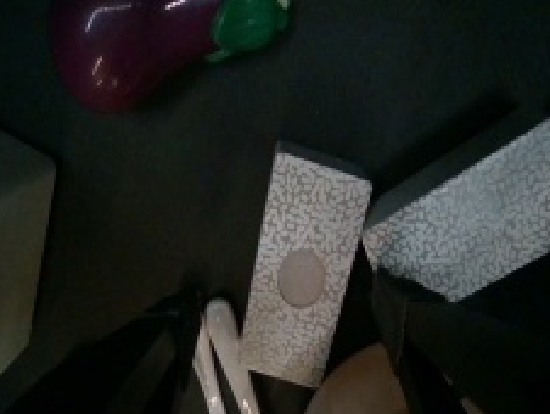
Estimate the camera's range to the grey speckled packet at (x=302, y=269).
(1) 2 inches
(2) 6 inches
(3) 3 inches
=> 2
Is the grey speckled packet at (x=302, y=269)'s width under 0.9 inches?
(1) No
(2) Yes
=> 1
